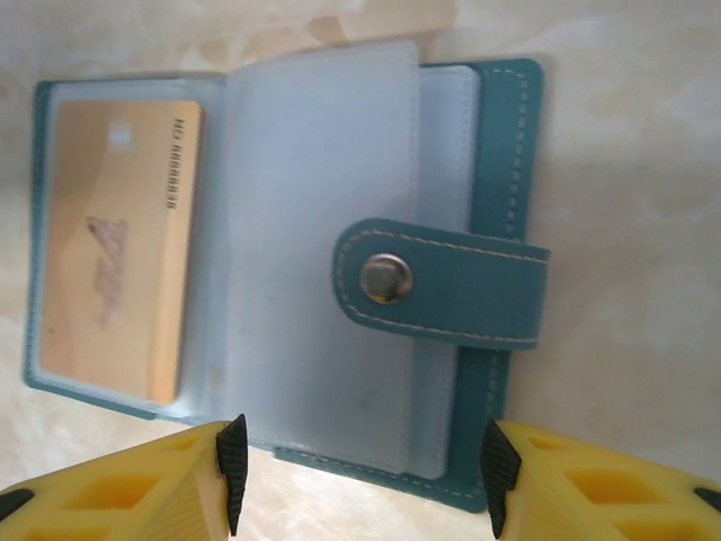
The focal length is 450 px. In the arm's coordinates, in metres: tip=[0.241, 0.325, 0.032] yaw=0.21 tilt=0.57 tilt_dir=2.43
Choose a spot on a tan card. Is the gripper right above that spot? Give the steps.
Tan card: pixel (112, 248)
Spot straight below the gripper: (386, 419)
Error right in the image ≈ -0.082 m
Error up in the image ≈ 0.043 m
Image right, in the arm's axes = (cos(yaw), sin(yaw)) = (cos(0.21), sin(0.21)) = (0.978, 0.208)
Image up, in the arm's axes = (-sin(yaw), cos(yaw)) = (-0.208, 0.978)
Move = error right × image right + error up × image up = -0.082 × (0.978, 0.208) + 0.043 × (-0.208, 0.978) = (-0.089, 0.025) m
Goal = tip + move = (0.241, 0.325) + (-0.089, 0.025) = (0.152, 0.350) m
Length of the move = √((-0.089)² + 0.025²) = 0.092 m
Lined up (within 0.02 m)? 0.092 ≥ 0.02, so no
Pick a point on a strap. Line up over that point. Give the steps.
Strap: pixel (462, 281)
Spot straight below the gripper: (386, 419)
Error right in the image ≈ 0.020 m
Error up in the image ≈ 0.033 m
Image right, in the arm's axes = (cos(yaw), sin(yaw)) = (cos(0.21), sin(0.21)) = (0.978, 0.208)
Image up, in the arm's axes = (-sin(yaw), cos(yaw)) = (-0.208, 0.978)
Move = error right × image right + error up × image up = 0.020 × (0.978, 0.208) + 0.033 × (-0.208, 0.978) = (0.013, 0.036) m
Goal = tip + move = (0.241, 0.325) + (0.013, 0.036) = (0.254, 0.361) m
Length of the move = √(0.013² + 0.036²) = 0.038 m
Lined up already (within 0.02 m)? 0.038 ≥ 0.02, so no
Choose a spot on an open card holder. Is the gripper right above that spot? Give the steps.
Open card holder: pixel (507, 147)
Spot straight below the gripper: (386, 419)
Error right in the image ≈ 0.028 m
Error up in the image ≈ 0.065 m
Image right, in the arm's axes = (cos(yaw), sin(yaw)) = (cos(0.21), sin(0.21)) = (0.978, 0.208)
Image up, in the arm's axes = (-sin(yaw), cos(yaw)) = (-0.208, 0.978)
Move = error right × image right + error up × image up = 0.028 × (0.978, 0.208) + 0.065 × (-0.208, 0.978) = (0.014, 0.069) m
Goal = tip + move = (0.241, 0.325) + (0.014, 0.069) = (0.255, 0.394) m
Length of the move = √(0.014² + 0.069²) = 0.070 m
Lined up (within 0.02 m)? 0.070 ≥ 0.02, so no
